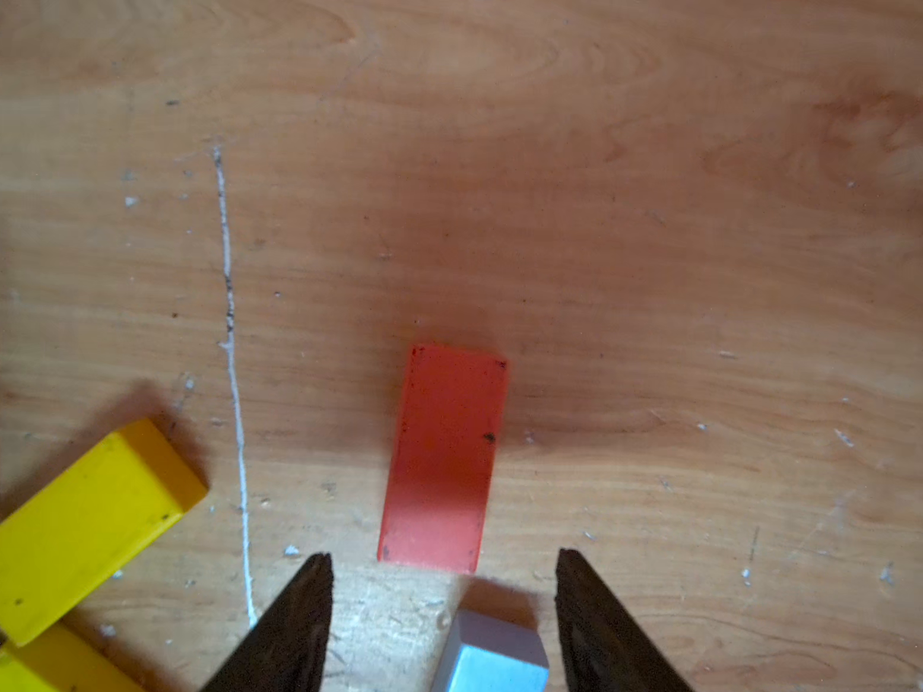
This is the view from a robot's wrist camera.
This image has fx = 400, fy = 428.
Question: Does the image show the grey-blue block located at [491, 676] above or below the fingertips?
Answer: In the image, the grey-blue block located at [491, 676] is below the fingertips.

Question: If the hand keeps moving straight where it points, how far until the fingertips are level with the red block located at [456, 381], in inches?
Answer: The red block located at [456, 381]: 1.4 in.

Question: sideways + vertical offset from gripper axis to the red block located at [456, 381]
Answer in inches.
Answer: It's 0.1 in right and 1.1 in up in the gripper's frame.

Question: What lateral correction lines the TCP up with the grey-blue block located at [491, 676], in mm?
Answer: Probably 13 mm right.

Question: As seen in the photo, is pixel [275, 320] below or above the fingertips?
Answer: In the photo, pixel [275, 320] is above the fingertips.

